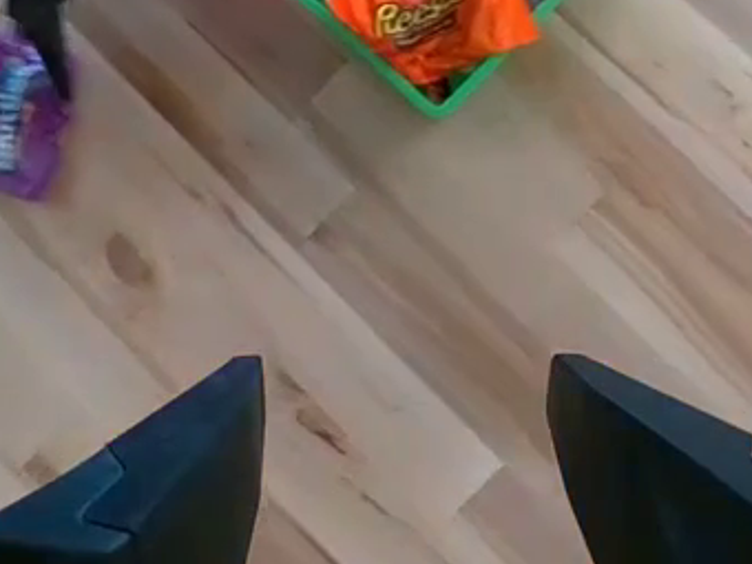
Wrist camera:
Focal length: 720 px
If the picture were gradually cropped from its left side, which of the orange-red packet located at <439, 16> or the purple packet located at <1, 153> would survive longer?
the orange-red packet
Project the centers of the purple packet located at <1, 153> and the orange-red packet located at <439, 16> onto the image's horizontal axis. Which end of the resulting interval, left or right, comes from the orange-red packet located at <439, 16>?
right
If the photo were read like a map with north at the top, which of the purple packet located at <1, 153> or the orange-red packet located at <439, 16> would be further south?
the purple packet
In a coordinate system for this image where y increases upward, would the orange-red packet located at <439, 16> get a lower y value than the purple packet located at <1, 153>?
no
